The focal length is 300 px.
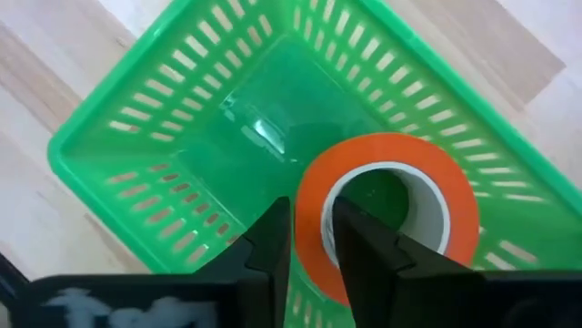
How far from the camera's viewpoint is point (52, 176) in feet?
0.531

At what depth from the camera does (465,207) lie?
0.343 ft

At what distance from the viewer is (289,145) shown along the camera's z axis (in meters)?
0.152

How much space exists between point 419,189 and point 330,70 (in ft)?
0.234

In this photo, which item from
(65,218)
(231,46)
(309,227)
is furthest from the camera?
(65,218)

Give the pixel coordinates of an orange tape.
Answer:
[386, 214]

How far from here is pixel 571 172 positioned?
0.151 meters

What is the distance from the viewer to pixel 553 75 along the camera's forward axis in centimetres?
14.6

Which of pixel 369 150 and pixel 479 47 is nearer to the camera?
pixel 369 150

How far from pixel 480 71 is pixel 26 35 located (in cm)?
23.8

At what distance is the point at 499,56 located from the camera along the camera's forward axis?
0.146 metres

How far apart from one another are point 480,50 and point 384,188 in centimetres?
8.6

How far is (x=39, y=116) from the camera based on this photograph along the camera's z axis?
0.160 meters

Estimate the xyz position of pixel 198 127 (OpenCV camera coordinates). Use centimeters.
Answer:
(-4.8, -1.9, 15.4)

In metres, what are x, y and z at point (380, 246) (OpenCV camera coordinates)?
(0.022, 0.020, 0.071)

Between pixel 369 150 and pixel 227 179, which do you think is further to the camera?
pixel 227 179

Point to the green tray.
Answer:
(164, 137)

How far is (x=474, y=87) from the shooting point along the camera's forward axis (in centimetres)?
14.9

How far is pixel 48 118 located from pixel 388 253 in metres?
0.186
